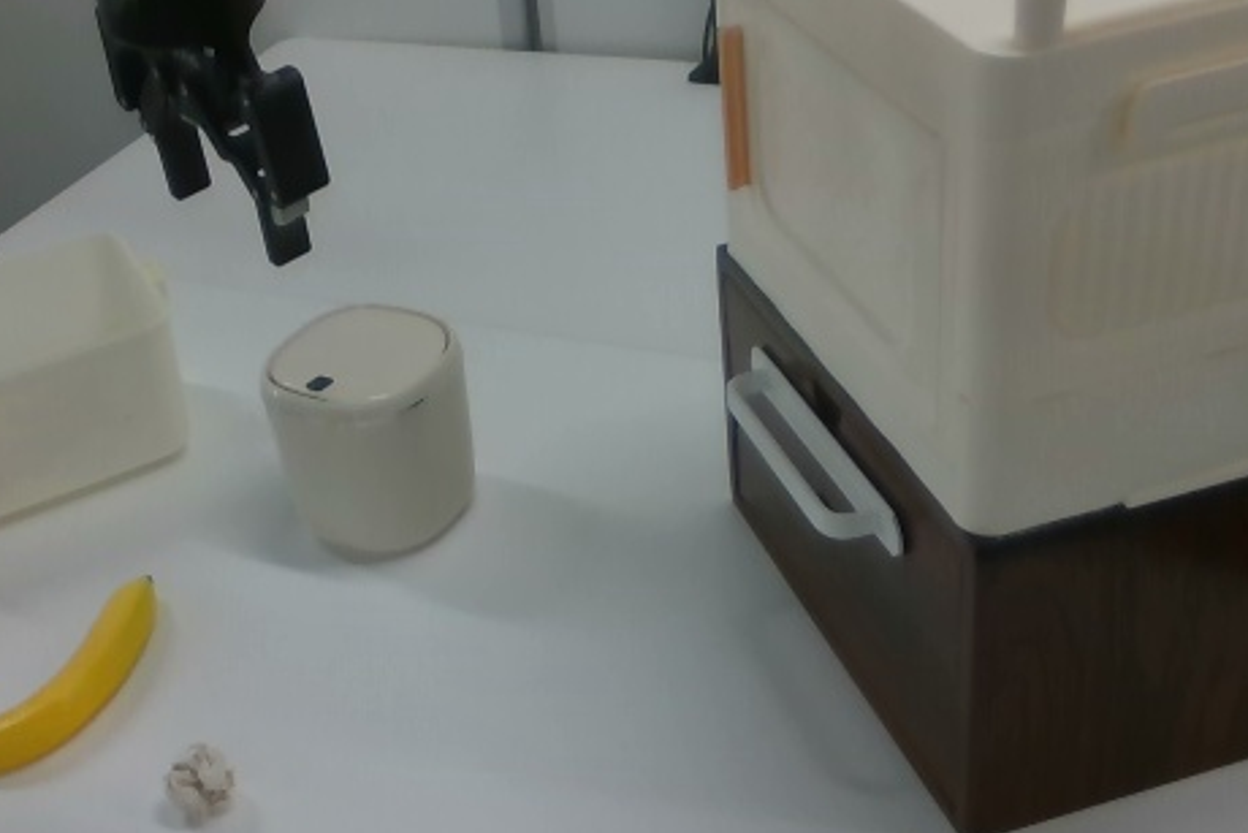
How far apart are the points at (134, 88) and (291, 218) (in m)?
0.122
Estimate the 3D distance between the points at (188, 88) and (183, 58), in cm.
1.6
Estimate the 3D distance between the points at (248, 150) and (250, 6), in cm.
6.5
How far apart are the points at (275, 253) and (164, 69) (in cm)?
10.0
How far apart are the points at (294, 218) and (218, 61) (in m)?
0.083
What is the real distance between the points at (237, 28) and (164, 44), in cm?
3.3
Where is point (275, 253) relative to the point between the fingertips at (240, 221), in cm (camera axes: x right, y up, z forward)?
2.3, -2.0, -4.0
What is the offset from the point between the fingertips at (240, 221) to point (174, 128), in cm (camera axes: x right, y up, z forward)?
-3.4, 4.7, 0.4
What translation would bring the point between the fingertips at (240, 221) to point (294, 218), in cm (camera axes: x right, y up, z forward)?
3.3, -0.5, -5.1
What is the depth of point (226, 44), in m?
0.735
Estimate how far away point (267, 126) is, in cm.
72.9
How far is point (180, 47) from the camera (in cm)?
72.9
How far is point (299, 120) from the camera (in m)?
0.739
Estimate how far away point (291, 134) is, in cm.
73.8
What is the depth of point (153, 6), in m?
0.717
